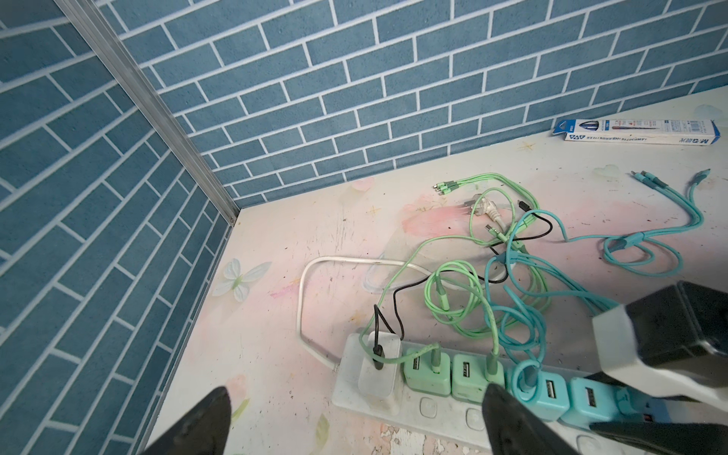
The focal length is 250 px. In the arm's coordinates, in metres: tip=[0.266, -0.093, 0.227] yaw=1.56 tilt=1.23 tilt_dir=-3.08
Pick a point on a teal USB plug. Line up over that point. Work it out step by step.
Teal USB plug: pixel (542, 395)
Spot straight below the gripper: below the image
Error right in the image ≈ 0.121 m
Error up in the image ≈ 0.028 m
Image right, in the arm's axes = (cos(yaw), sin(yaw)) = (cos(1.56), sin(1.56)) = (0.011, 1.000)
Image up, in the arm's axes = (-sin(yaw), cos(yaw)) = (-1.000, 0.011)
Move = error right × image right + error up × image up = 0.121 × (0.011, 1.000) + 0.028 × (-1.000, 0.011) = (-0.027, 0.121) m
New position = tip + move = (0.266, -0.093) + (-0.027, 0.121) = (0.239, 0.028) m
Length of the move = √((-0.027)² + 0.121²) = 0.124 m
Lined up before moving (within 0.02 m)? 0.124 ≥ 0.02, so no
